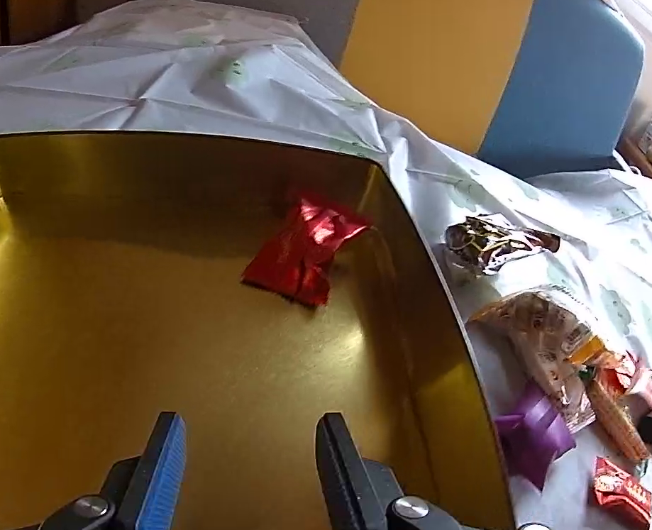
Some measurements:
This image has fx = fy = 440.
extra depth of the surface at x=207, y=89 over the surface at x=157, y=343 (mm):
207
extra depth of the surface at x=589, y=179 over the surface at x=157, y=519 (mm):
845
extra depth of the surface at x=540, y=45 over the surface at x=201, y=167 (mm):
571
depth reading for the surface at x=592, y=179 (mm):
918
